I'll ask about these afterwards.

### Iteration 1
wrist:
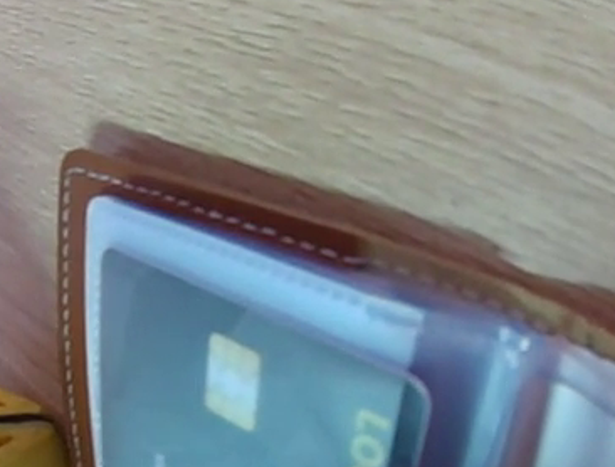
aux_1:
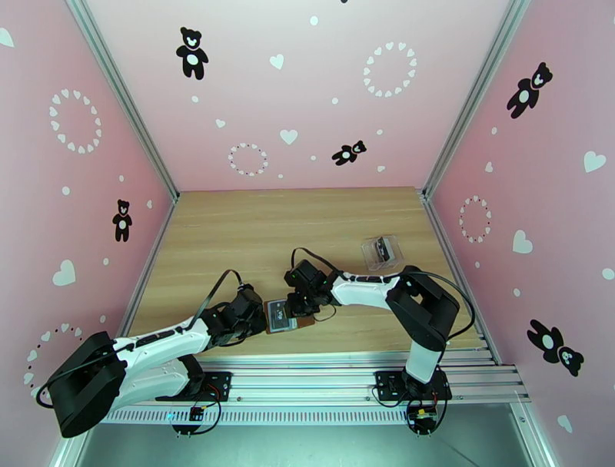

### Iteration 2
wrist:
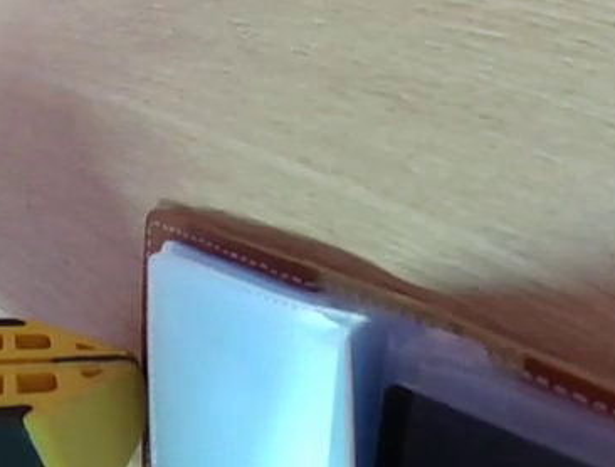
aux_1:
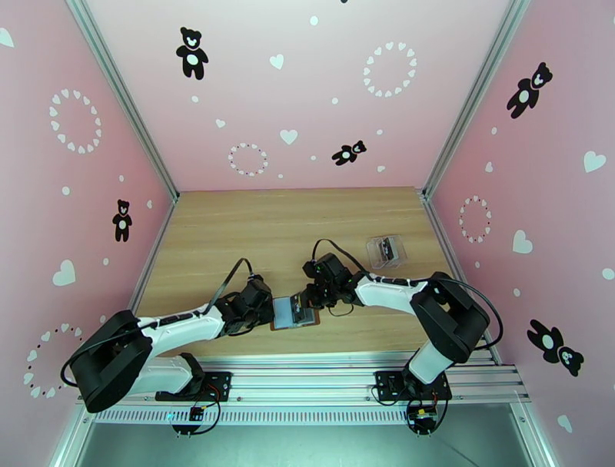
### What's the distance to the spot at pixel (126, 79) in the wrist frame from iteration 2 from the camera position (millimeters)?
173 millimetres or so.

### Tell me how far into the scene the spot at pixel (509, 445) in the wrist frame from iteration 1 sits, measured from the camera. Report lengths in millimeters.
It's about 73 millimetres away.

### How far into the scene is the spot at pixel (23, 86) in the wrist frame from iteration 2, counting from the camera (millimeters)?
Maybe 223 millimetres.

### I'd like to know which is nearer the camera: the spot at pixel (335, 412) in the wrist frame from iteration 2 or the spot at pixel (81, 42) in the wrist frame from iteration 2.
The spot at pixel (335, 412) in the wrist frame from iteration 2 sits closer.

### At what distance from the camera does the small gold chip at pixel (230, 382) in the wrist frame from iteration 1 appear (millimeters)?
Roughly 89 millimetres from the viewpoint.

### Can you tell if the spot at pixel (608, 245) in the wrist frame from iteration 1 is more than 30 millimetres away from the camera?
Yes

